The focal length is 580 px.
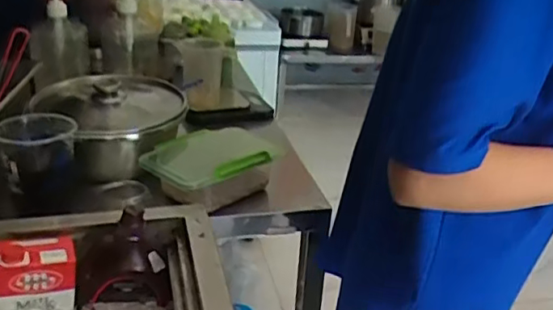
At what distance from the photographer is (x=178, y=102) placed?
1.035m

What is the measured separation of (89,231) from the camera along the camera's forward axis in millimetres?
760

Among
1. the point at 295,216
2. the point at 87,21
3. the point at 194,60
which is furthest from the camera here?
the point at 87,21

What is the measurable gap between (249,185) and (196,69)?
40.4cm

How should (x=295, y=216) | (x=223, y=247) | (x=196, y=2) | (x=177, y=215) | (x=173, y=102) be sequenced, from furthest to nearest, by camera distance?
1. (x=196, y=2)
2. (x=223, y=247)
3. (x=173, y=102)
4. (x=295, y=216)
5. (x=177, y=215)

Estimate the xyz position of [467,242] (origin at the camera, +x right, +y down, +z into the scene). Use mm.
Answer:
(214, 98, 650)

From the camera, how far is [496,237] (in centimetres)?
65.3

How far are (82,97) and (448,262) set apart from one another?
70.4 centimetres

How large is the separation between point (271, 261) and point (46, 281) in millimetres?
927

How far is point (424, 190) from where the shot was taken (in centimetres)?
56.3

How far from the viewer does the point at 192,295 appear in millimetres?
674

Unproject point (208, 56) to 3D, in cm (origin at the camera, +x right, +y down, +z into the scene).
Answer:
(-13.6, -19.5, 115.4)

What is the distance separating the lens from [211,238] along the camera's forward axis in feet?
2.453

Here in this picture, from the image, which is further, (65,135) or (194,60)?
(194,60)

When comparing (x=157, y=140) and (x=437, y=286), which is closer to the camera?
(x=437, y=286)

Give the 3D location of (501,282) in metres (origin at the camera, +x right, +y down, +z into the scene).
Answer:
(0.283, 0.160, 0.729)

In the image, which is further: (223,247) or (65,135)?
(223,247)

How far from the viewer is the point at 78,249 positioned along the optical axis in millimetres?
760

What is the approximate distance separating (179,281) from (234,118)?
58.7 centimetres

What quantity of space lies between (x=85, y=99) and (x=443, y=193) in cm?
71.7

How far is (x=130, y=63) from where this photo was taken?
1.354m

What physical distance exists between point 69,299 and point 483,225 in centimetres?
50.9

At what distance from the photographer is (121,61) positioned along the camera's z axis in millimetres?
1377
